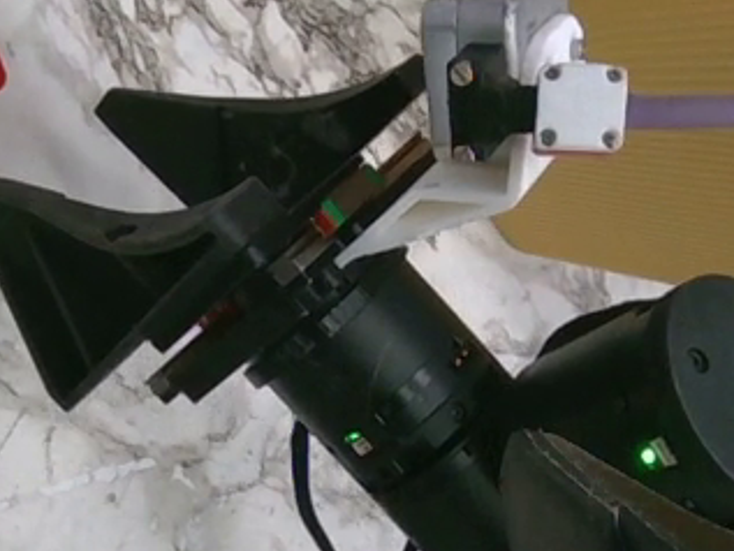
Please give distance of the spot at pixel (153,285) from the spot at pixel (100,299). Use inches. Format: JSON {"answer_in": 1.0}
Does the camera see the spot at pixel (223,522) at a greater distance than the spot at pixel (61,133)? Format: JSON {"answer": true}
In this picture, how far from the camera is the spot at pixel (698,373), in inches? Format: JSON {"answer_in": 9.2}
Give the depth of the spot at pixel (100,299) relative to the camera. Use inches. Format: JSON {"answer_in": 11.2}
